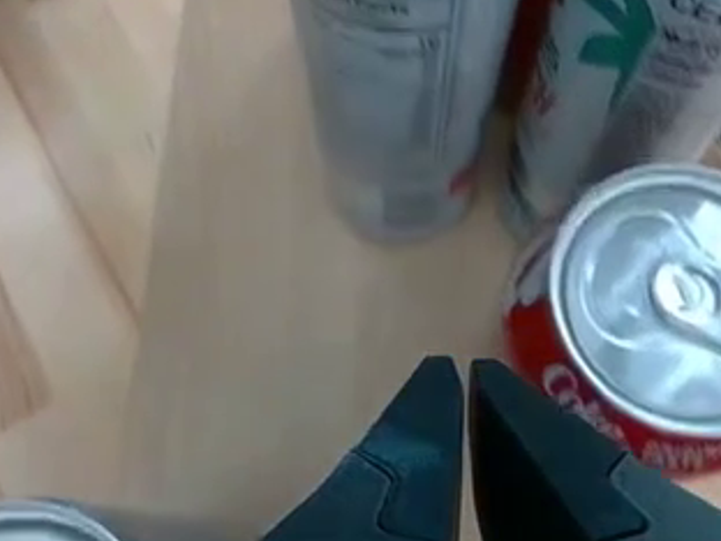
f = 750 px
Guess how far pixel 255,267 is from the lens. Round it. About 0.28 meters
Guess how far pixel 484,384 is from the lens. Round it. About 0.09 meters
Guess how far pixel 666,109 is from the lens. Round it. About 0.17 meters
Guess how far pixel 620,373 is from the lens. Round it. About 0.13 meters
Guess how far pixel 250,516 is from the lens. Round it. About 0.25 meters
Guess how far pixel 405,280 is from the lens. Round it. About 0.27 meters
